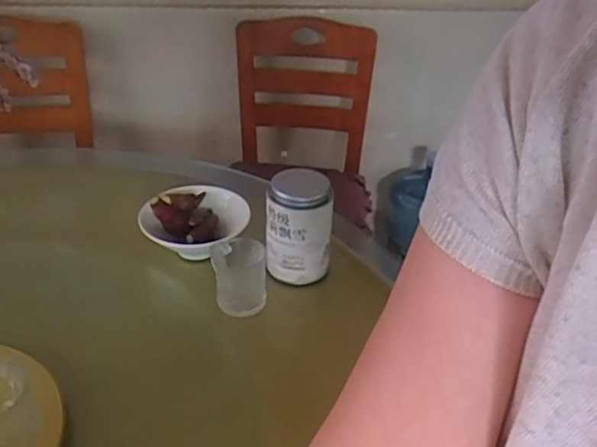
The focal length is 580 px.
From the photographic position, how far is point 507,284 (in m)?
0.264

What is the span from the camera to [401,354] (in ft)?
0.940

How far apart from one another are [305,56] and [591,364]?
1.596 m

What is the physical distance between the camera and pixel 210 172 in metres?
1.190

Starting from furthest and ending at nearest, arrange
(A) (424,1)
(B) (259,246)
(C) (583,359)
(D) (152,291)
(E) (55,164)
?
(A) (424,1) > (E) (55,164) > (D) (152,291) > (B) (259,246) > (C) (583,359)

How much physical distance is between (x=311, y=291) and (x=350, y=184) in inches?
37.31

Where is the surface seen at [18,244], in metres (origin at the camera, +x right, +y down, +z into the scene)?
(-0.431, 0.032, 0.895)

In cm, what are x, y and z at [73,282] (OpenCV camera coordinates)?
(-35.7, 9.4, 92.3)

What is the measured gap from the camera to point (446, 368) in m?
0.275

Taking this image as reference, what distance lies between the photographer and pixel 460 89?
1859 mm

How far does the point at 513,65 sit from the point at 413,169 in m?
1.728

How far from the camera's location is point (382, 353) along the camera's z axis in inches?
11.75

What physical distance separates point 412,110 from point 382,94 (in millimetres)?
153

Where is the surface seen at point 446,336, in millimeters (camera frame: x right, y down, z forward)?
(70, 54, 275)

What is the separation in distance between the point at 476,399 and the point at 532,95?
141 millimetres

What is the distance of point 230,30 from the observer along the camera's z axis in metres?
1.810

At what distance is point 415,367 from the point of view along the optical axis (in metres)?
0.280

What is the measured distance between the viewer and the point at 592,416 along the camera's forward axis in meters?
0.237

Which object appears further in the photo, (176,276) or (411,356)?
(176,276)

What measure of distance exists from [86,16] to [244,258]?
124.2 centimetres

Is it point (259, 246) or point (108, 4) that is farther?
point (108, 4)

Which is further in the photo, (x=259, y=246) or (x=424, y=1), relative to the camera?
(x=424, y=1)

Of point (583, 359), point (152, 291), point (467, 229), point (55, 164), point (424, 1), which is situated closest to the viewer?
point (583, 359)
